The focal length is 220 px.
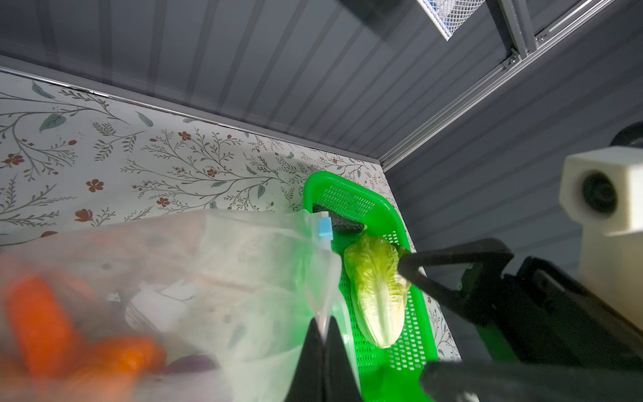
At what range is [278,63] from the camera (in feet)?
1.392

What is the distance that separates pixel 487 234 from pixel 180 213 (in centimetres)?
71.3

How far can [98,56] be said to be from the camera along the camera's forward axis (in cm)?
33.7

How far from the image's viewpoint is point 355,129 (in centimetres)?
65.6

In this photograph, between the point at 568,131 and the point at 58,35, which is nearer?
the point at 58,35

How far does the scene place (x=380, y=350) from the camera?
43.9cm

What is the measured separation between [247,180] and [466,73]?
0.595 meters

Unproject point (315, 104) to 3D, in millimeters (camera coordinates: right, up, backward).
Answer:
(-16, 214, -535)

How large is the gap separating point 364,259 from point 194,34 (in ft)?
1.456

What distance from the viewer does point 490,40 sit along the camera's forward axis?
19.88 inches

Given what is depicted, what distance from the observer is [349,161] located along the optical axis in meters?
0.686

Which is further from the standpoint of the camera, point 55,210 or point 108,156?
point 108,156

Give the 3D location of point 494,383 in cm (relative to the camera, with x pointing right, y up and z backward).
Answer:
(6.9, -6.8, -9.0)

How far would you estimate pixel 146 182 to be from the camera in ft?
1.064

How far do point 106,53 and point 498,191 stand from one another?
0.849 metres

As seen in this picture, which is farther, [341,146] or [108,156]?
[341,146]

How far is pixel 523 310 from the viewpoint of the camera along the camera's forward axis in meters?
0.151
